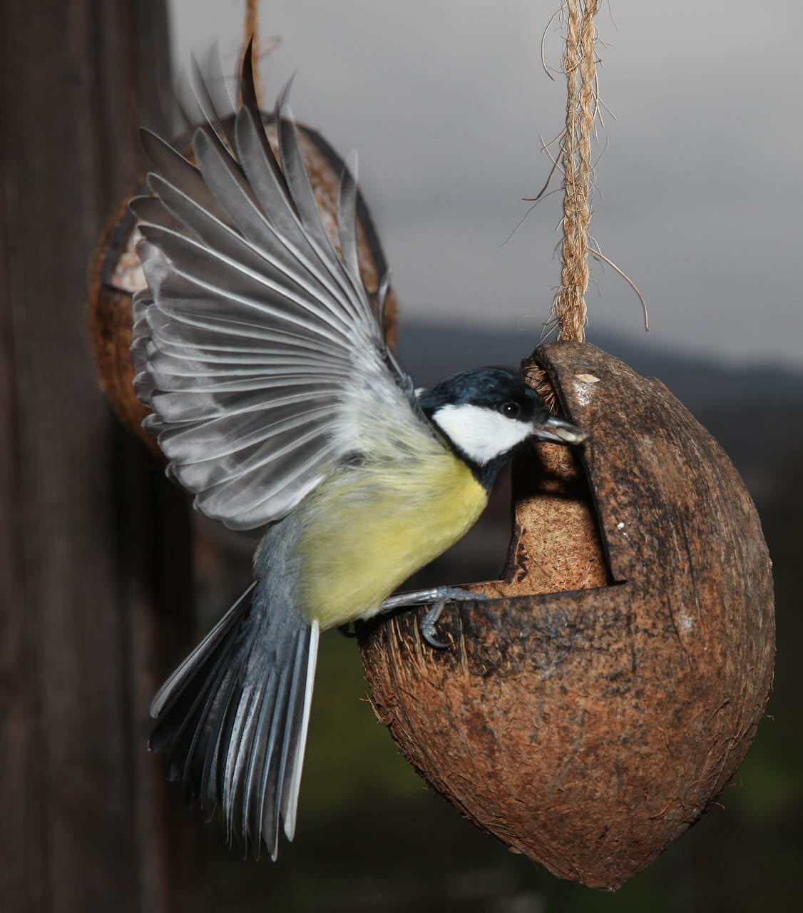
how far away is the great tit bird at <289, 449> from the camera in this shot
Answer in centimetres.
31.6 cm

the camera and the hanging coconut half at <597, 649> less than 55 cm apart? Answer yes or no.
Yes

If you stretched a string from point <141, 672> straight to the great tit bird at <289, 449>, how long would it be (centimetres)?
18.5 cm

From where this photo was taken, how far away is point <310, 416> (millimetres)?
312 mm

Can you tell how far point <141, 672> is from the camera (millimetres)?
472 mm

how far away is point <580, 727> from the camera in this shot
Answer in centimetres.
29.6 cm

